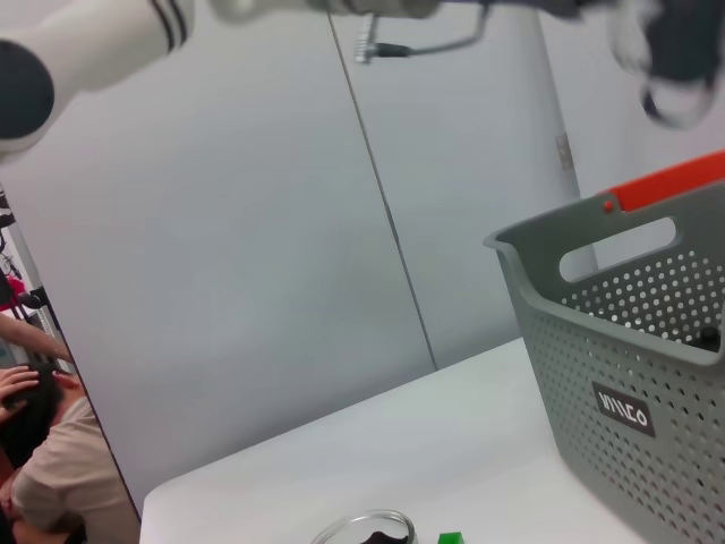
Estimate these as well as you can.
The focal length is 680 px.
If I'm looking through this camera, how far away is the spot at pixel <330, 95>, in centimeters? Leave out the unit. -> 82.0
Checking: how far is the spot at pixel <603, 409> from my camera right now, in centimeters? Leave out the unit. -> 43.0
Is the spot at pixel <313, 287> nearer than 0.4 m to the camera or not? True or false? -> False.
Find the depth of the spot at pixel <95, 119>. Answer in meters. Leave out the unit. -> 0.759
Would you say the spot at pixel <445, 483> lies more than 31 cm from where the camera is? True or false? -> True.
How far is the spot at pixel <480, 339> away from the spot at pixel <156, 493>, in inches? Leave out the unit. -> 17.3
